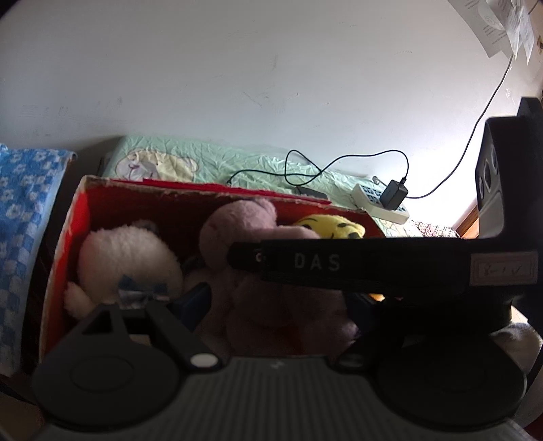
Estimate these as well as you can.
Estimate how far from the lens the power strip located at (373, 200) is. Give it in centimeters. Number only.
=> 58.8
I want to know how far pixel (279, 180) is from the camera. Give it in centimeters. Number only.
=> 53.8
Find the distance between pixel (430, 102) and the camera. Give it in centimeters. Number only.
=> 61.7
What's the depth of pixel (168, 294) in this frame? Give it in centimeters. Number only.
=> 15.7
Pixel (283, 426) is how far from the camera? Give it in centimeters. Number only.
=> 3.9
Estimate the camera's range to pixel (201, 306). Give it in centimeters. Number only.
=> 11.8
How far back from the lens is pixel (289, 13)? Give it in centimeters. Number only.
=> 37.4
